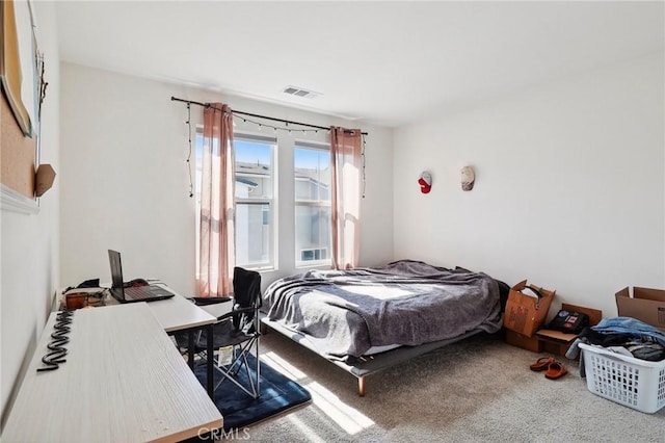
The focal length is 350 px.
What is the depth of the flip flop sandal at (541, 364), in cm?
286.3
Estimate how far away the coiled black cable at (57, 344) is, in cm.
132.5
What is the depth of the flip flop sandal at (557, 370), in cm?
276.5
